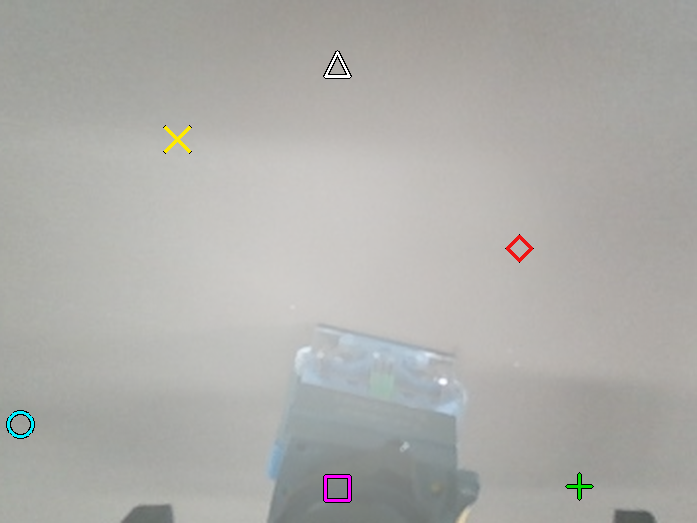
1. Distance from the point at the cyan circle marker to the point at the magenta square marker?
It's about 95 mm.
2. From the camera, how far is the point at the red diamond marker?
It's about 163 mm away.
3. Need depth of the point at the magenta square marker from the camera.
I'd estimate 130 mm.
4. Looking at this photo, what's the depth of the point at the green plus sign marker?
The point at the green plus sign marker sits about 185 mm away.
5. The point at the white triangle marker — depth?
151 mm.
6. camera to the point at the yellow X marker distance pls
160 mm.
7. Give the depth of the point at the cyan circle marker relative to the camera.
It's about 189 mm away.
